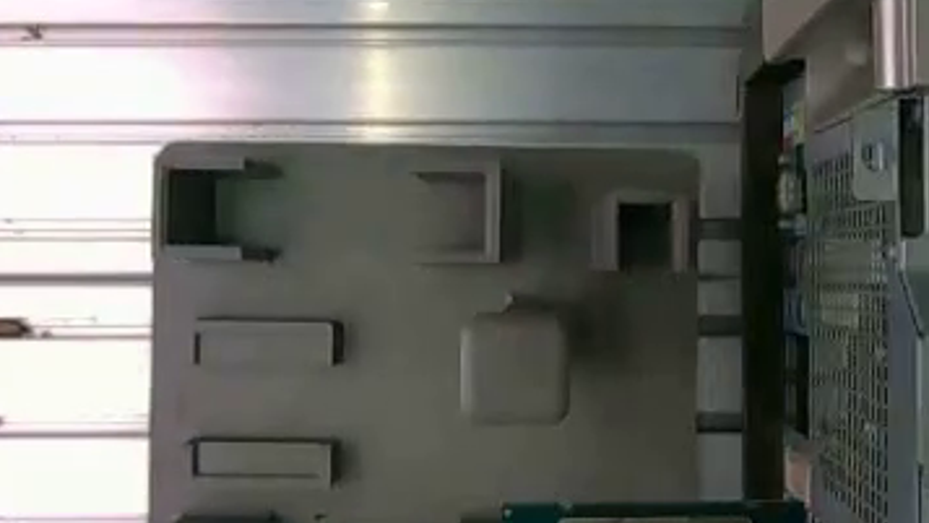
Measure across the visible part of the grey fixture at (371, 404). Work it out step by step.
Real size ≈ 21.8 cm
Edge pixels: (153, 402), (699, 409)
Size in pixels = √((699 - 153)² + (409 - 402)²) = 546 px
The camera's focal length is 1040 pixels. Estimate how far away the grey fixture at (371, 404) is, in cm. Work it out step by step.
Distance from the camera = focal length · real size / size in pixels = 1040 · 21.8 / 546 = 41.5 cm
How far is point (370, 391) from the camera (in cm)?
41.1
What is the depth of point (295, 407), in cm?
40.8
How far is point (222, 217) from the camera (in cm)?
41.1
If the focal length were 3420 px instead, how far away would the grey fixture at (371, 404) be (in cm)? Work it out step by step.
Distance from the camera = focal length · real size / size in pixels = 3420 · 21.8 / 546 = 136.5 cm
